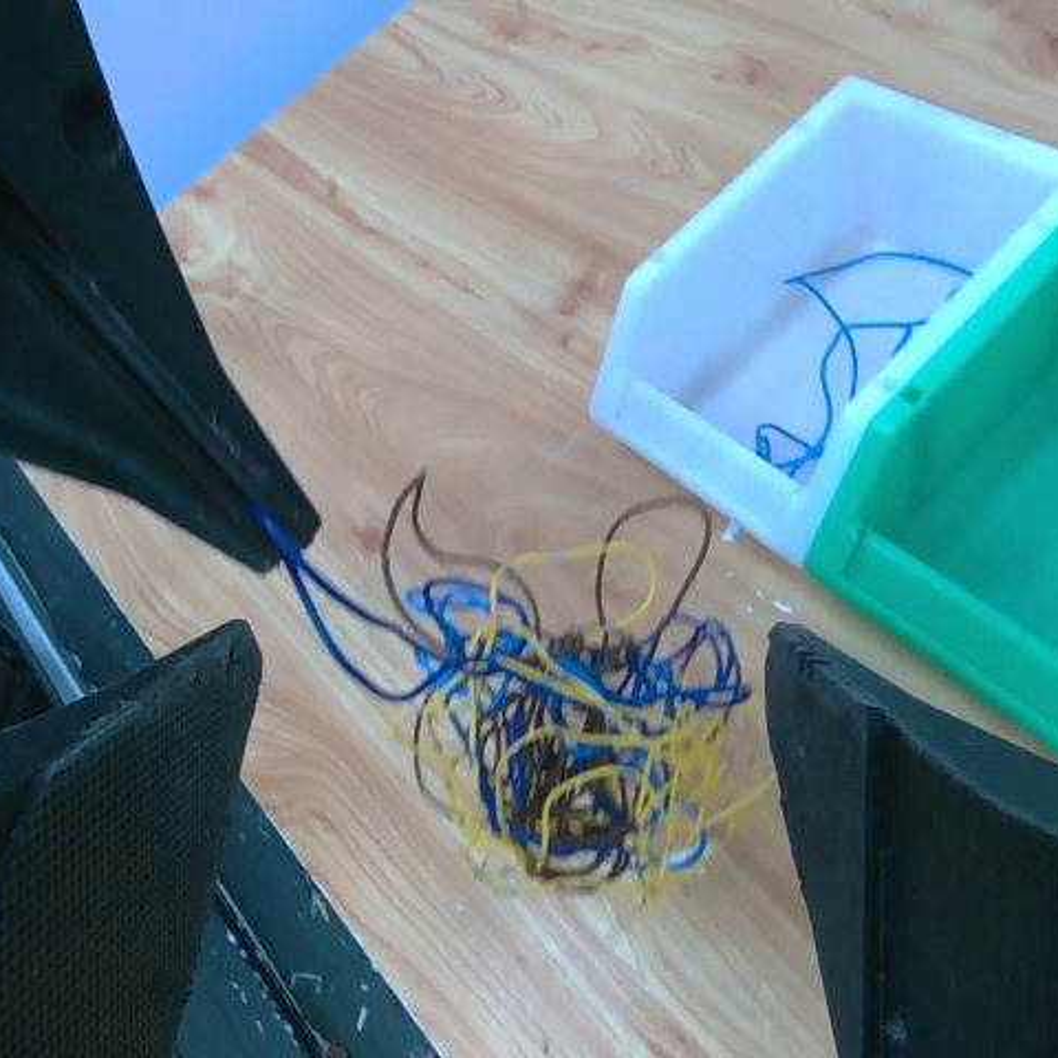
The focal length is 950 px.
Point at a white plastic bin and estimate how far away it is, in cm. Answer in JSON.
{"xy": [893, 177], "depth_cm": 41.9}
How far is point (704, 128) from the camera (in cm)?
53.7
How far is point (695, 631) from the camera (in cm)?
39.1
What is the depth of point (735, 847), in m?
0.345
